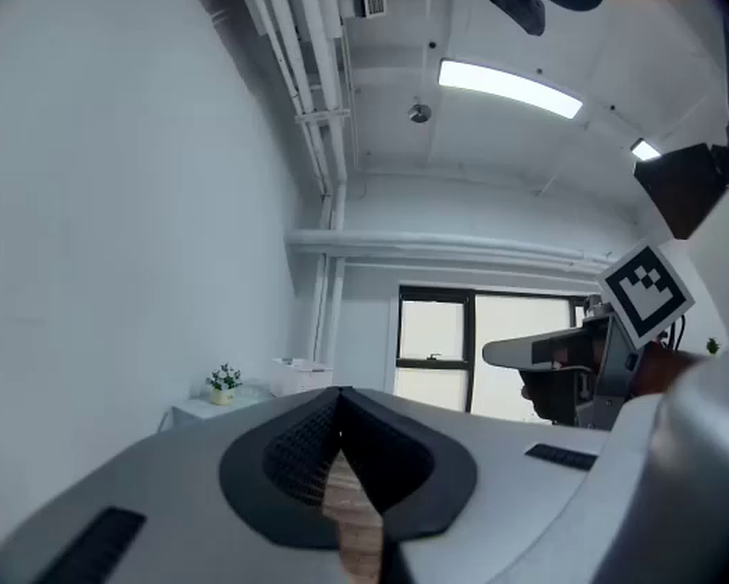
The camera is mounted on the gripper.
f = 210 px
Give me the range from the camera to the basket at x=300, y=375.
99 centimetres
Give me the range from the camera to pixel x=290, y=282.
210 centimetres
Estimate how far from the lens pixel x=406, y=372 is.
243 centimetres
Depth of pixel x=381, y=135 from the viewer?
215 centimetres
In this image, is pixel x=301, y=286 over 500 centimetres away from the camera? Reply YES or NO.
NO
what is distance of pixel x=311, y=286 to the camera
234 centimetres
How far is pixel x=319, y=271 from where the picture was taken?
213 centimetres
